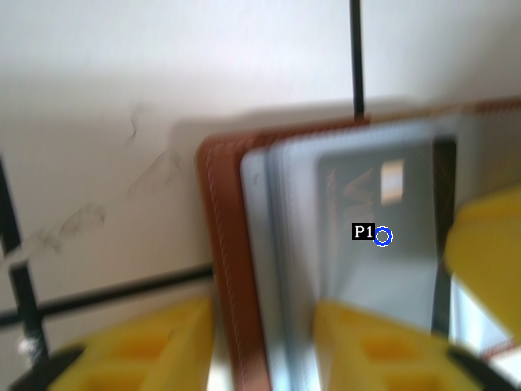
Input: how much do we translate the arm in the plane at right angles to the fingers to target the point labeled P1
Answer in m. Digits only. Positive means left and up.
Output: [-0.035, +0.020]
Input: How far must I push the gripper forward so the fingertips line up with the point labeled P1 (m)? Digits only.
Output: 0.010
